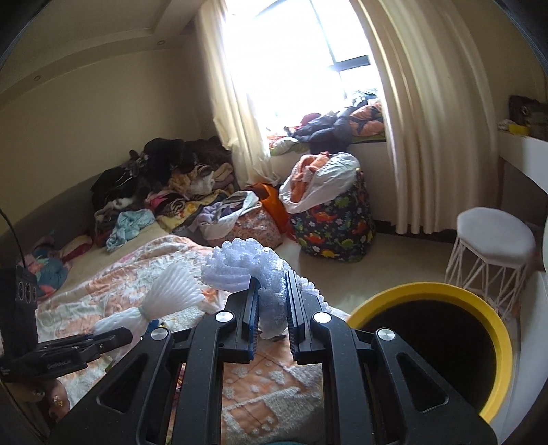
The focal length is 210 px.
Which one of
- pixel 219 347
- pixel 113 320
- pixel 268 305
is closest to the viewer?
pixel 219 347

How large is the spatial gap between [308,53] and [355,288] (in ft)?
7.502

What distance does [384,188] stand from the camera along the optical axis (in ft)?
3.839

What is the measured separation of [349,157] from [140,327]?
1.181 meters

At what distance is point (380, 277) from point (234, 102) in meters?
1.673

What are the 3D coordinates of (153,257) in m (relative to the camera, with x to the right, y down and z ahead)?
(-0.448, 0.123, 0.697)

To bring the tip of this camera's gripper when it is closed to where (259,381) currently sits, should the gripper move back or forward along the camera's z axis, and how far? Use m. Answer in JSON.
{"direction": "forward", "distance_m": 0.094}

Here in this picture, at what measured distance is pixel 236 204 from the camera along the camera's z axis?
1.518m

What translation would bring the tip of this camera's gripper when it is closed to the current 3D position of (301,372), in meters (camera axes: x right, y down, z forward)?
(0.038, 0.164, 0.103)

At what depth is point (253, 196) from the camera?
5.180ft

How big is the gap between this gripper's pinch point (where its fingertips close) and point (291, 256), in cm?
132.2

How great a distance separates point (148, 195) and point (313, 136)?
138.1cm

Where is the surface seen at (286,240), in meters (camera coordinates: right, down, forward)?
(0.106, 0.127, 1.679)

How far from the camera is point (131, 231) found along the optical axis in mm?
1146

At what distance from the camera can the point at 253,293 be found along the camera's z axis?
0.315 feet

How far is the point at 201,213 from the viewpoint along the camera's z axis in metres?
1.547

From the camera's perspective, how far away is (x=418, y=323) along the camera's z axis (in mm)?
251

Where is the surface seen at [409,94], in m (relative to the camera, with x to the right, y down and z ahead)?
(0.683, -0.646, 0.731)

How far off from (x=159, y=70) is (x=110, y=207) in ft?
6.569

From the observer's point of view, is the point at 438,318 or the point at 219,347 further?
the point at 438,318

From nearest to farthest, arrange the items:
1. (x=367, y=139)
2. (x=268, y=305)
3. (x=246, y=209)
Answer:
(x=268, y=305), (x=367, y=139), (x=246, y=209)

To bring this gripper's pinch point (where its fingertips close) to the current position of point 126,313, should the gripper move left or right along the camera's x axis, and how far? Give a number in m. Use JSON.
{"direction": "left", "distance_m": 0.154}

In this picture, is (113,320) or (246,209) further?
(246,209)

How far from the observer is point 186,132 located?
2.355 metres

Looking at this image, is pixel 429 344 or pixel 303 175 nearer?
pixel 429 344

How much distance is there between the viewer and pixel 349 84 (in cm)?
163.1

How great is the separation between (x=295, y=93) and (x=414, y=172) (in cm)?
174.6
